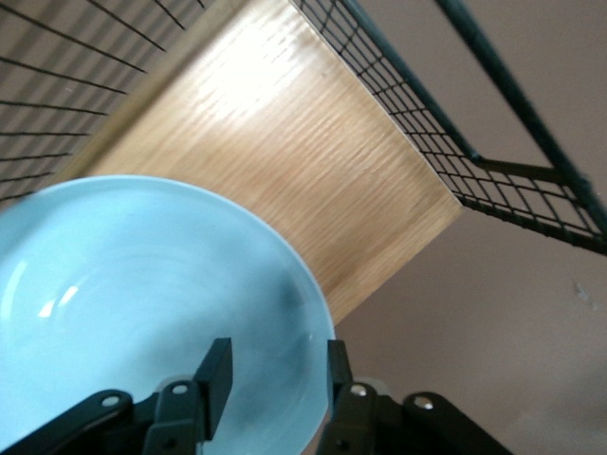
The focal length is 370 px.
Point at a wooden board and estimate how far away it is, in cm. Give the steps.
Pixel: (251, 114)
Edge pixels: (154, 73), (383, 282)
Size in pixels = √((383 − 154)² + (282 − 73)²) = 310 px
True size ≈ 15.0 cm
Distance from the camera = focal length × true size / size in pixels = 370 × 15.0 / 310 = 17.9 cm
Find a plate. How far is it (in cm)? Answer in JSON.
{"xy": [127, 270], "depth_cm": 17.7}
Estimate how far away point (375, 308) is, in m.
0.374
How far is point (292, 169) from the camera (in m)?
0.179
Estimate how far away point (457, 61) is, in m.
0.323
